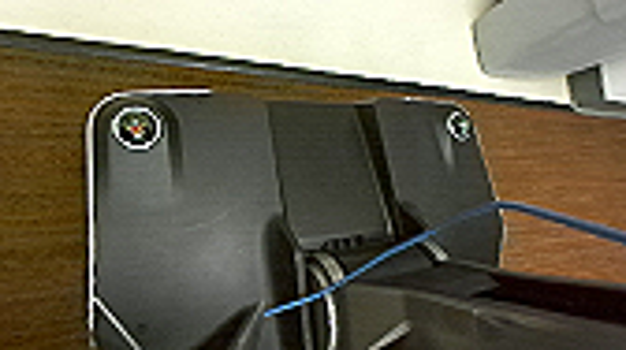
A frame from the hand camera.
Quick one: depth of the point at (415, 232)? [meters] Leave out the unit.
0.525
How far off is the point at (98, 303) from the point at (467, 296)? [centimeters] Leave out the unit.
37.0
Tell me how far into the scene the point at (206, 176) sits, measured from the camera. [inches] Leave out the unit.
17.4
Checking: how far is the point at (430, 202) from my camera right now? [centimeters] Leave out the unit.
56.7
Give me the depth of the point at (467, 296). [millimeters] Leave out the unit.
275
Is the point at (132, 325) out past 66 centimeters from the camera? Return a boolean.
False
